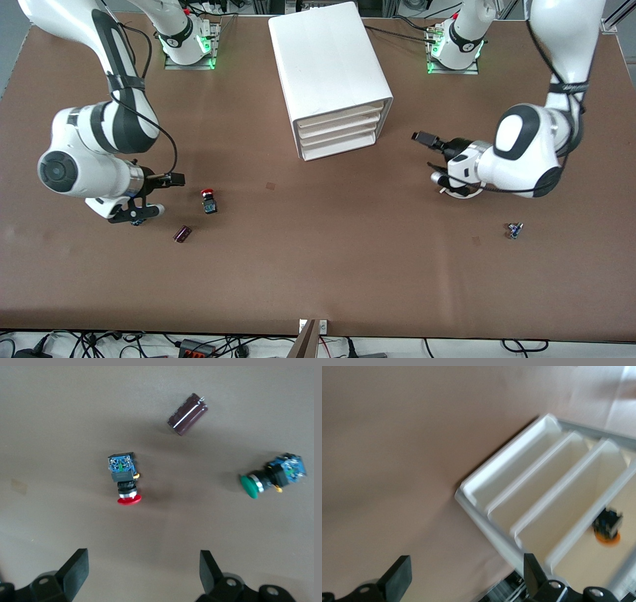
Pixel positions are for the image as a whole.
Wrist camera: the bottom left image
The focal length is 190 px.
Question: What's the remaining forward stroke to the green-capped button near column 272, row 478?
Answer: about 0.113 m

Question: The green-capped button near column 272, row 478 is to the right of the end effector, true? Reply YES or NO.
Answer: YES

